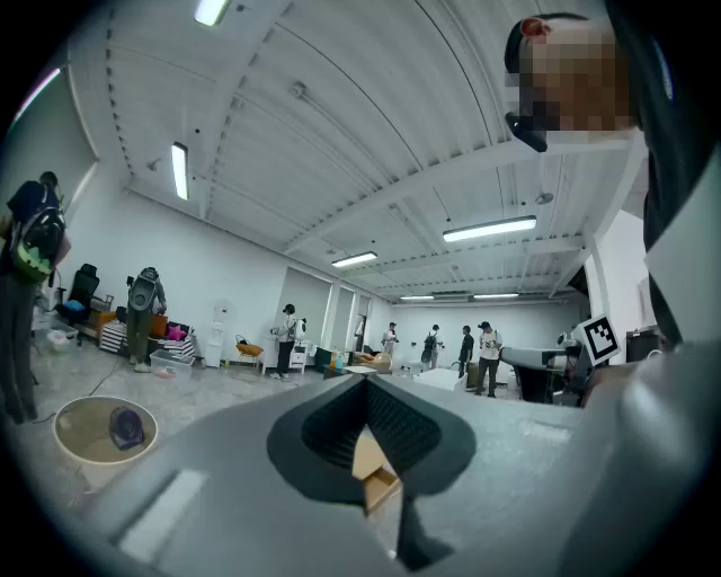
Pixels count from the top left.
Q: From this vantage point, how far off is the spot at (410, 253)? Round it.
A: ~3.3 metres.
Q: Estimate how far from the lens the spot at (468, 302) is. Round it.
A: ~4.9 metres.
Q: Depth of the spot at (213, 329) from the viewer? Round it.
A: ~2.5 metres.
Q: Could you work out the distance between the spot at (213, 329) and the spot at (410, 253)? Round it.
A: ~4.1 metres.
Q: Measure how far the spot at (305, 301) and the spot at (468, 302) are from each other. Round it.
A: ~4.9 metres.
